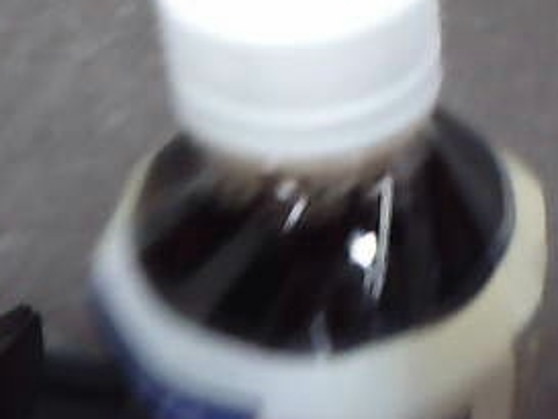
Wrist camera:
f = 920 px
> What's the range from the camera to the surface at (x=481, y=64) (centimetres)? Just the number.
41.9
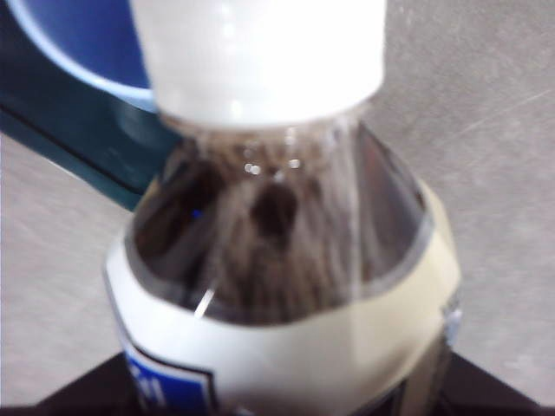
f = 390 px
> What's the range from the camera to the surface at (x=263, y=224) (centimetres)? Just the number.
11.2
